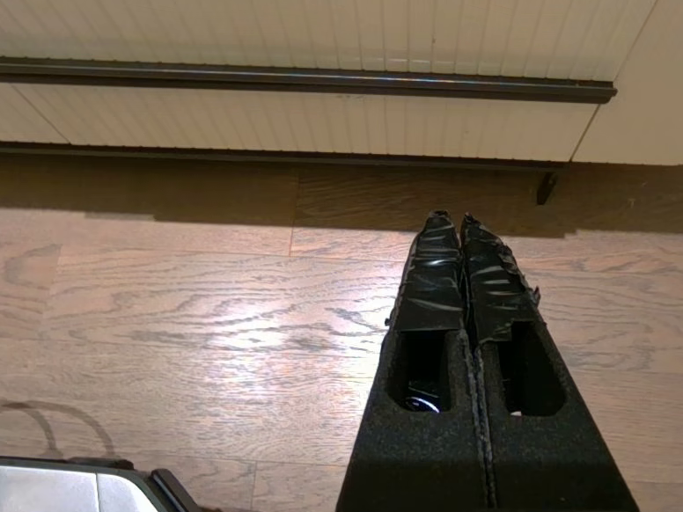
<question>How distant is the spot at pixel (138,228) from the wood floor near (190,300), in inches?</question>
<answer>5.2 in</answer>
<question>How distant is the closed cabinet drawer near (332,26) from the spot at pixel (654,24), in inches?</question>
<answer>10.4 in</answer>
<question>How distant is the spot at pixel (477,50) from the spot at pixel (563,241), in inches?</question>
<answer>13.4 in</answer>
<question>How distant is the spot at pixel (313,206) from the spot at pixel (17,42), in inches?</question>
<answer>14.7 in</answer>
